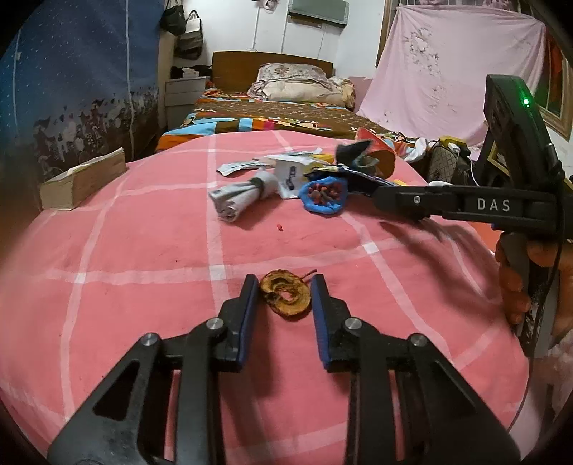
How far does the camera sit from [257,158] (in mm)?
260

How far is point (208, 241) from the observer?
0.141m

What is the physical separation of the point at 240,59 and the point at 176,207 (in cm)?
256.0

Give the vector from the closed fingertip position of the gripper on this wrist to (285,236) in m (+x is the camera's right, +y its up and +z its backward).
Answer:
(0.002, 0.029, -0.021)

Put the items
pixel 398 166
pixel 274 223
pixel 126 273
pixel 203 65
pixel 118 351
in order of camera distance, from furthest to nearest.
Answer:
pixel 203 65, pixel 398 166, pixel 274 223, pixel 126 273, pixel 118 351

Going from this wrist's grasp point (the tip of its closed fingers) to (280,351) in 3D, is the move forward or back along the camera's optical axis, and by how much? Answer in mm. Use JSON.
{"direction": "back", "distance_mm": 35}

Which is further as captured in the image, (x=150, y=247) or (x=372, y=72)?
(x=372, y=72)

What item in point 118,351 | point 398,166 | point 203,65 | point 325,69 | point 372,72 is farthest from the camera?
point 325,69

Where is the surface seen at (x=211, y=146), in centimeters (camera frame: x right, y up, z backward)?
(-10.3, 11.8, -29.0)

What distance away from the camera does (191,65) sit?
1821 millimetres

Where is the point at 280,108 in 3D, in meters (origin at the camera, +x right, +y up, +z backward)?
(-0.017, 0.853, -1.410)

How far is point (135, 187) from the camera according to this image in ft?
0.611

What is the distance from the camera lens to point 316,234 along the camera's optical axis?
0.157m

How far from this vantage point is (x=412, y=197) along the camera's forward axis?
130mm

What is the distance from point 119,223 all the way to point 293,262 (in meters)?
0.143

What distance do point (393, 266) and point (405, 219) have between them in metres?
0.063

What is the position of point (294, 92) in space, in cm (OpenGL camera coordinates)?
(11.2, 126.7, -177.3)

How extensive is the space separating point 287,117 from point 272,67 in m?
1.249

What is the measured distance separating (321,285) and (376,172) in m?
0.144

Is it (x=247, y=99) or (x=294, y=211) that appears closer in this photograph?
(x=294, y=211)

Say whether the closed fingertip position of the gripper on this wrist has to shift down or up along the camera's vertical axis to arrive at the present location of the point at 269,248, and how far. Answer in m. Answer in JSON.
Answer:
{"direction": "up", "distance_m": 0.022}

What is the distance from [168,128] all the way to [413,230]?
2.323 m

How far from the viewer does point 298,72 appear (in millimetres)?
1784

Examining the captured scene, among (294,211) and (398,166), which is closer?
(294,211)

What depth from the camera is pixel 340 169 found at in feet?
0.583

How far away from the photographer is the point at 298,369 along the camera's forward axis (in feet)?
0.290

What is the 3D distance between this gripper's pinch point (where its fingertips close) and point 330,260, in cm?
3.6
